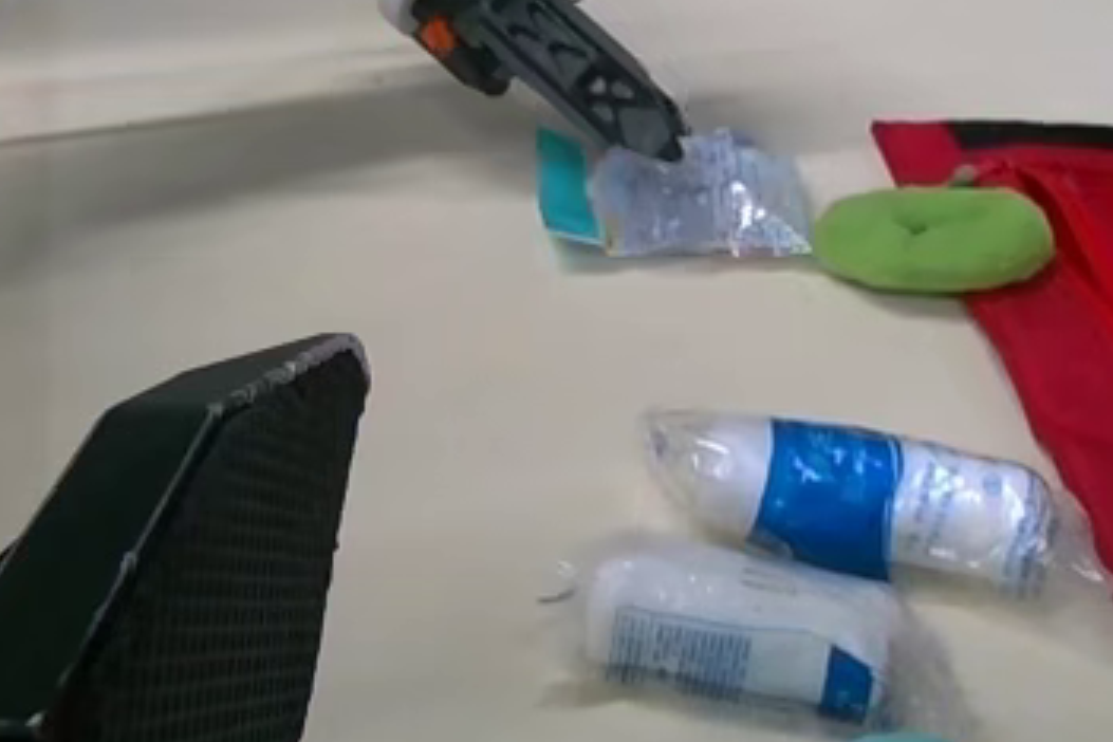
The span of the blue label near column 832, row 483 from edge to edge is 1.1 inches.
In camera coordinates, the blue label near column 832, row 483 has a depth of 11.4 inches.
